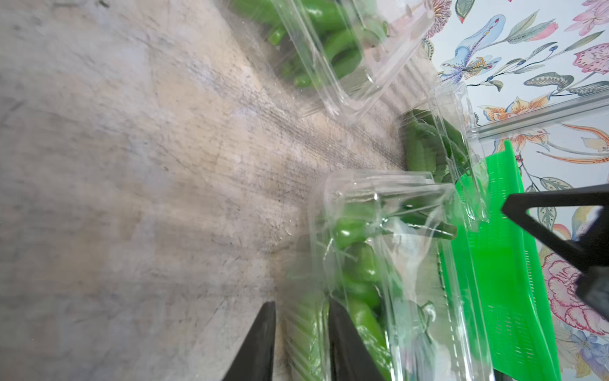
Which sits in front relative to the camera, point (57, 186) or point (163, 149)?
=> point (57, 186)
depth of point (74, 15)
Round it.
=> 4 inches
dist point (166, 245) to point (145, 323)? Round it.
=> 1 inch
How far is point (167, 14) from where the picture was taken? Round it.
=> 5 inches
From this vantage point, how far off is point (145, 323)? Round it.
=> 4 inches
